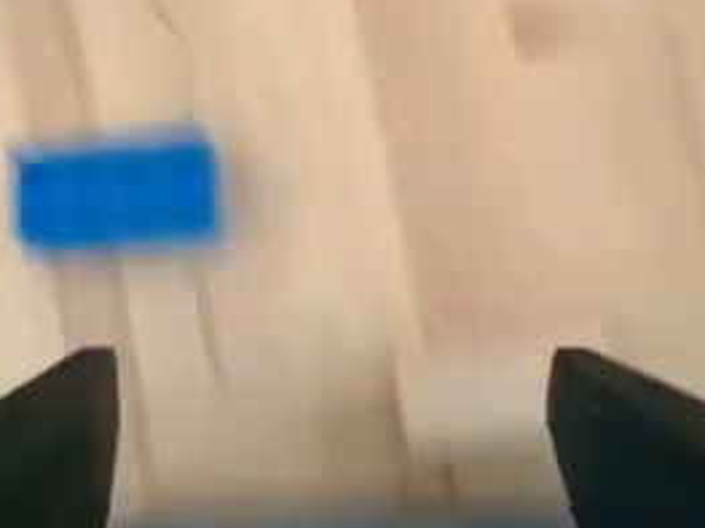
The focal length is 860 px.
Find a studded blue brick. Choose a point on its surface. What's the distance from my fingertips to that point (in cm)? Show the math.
Where the fingertips would meet: at (340, 401), depth ≈ 10.9 cm
Studded blue brick: at (116, 191), depth ≈ 27.7 cm
Forward = object depth - fingertip depth = 27.7 - 10.9 = 16.8 cm
Right of the fingertips ≈ -5.6 cm
Down from the fingertips ≈ -3.9 cm
Distance = sqrt(forward^2 + right^2 + down^2) = sqrt(16.8^2 + (-5.6)^2 + (-3.9)^2) = 18.1 cm
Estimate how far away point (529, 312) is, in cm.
27.1
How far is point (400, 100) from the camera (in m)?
0.284
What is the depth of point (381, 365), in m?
0.278
